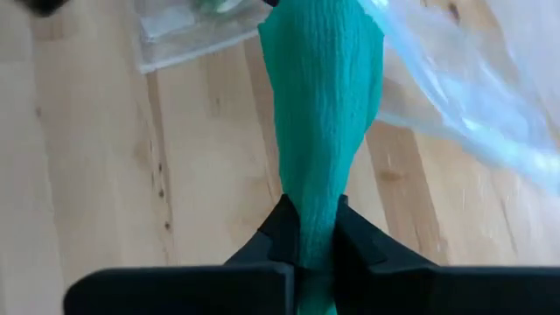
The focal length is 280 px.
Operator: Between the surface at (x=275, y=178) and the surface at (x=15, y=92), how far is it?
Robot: 227 mm
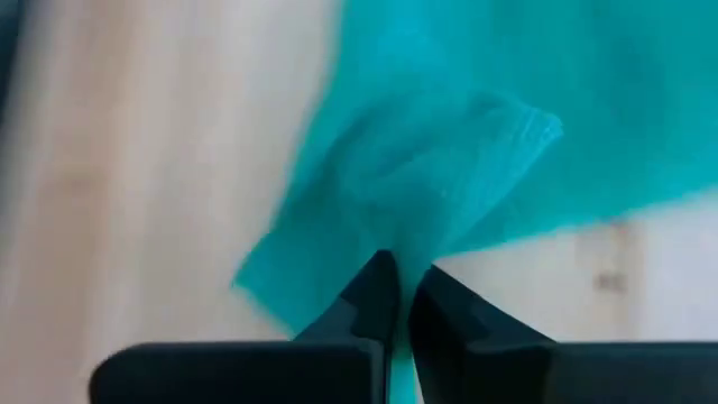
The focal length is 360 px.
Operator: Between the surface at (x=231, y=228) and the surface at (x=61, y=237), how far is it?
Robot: 71 mm
